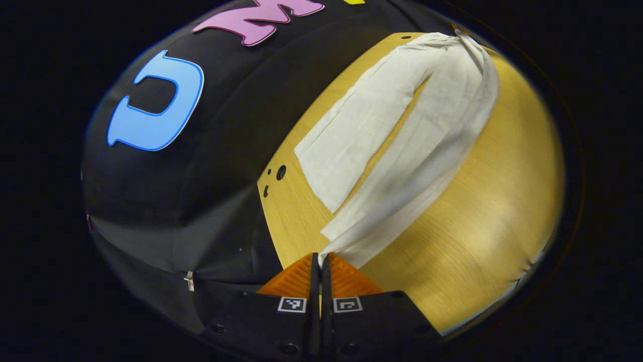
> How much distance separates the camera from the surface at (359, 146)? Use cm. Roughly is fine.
About 31 cm from the camera.
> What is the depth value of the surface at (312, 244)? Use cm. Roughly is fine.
Somewhere near 31 cm.
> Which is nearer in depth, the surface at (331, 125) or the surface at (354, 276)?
The surface at (354, 276) is in front.
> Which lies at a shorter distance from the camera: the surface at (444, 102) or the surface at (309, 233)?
The surface at (444, 102) is nearer.
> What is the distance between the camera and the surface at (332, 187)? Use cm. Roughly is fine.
Roughly 33 cm.
